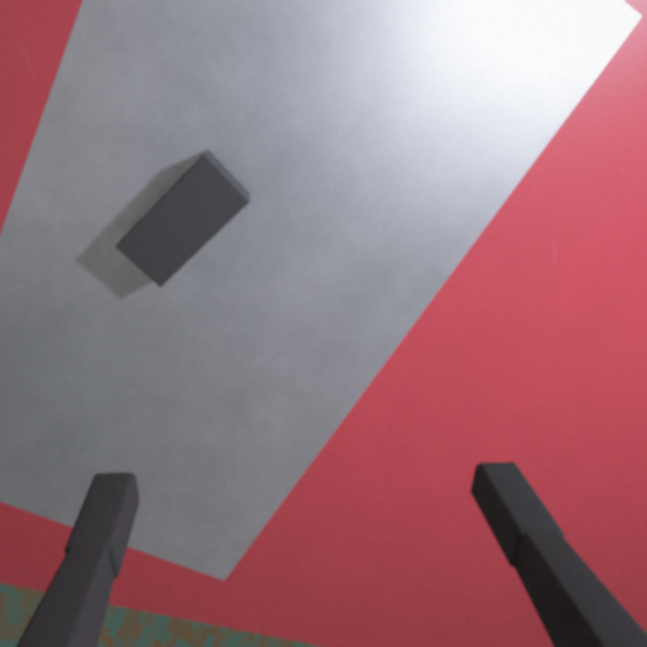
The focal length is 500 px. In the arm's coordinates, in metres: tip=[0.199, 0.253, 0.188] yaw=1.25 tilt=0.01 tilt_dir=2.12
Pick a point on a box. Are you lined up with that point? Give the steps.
Box: pixel (183, 219)
Where the gripper would land: (267, 219)
Error right in the picture ≈ -0.054 m
Error up in the picture ≈ 0.008 m
Picture right, in the arm's axes = (cos(yaw), sin(yaw)) = (cos(1.25), sin(1.25)) = (0.315, 0.949)
Picture up, in the arm's axes = (-sin(yaw), cos(yaw)) = (-0.949, 0.315)
Move = error right · picture right + error up · picture up = -0.054 · (0.315, 0.949) + 0.008 · (-0.949, 0.315) = (-0.025, -0.049) m
New position = tip + move = (0.199, 0.253) + (-0.025, -0.049) = (0.174, 0.204) m
Distance to move = √((-0.025)² + (-0.049)²) = 0.055 m
Lined up (within 0.02 m)? 0.055 ≥ 0.02, so no
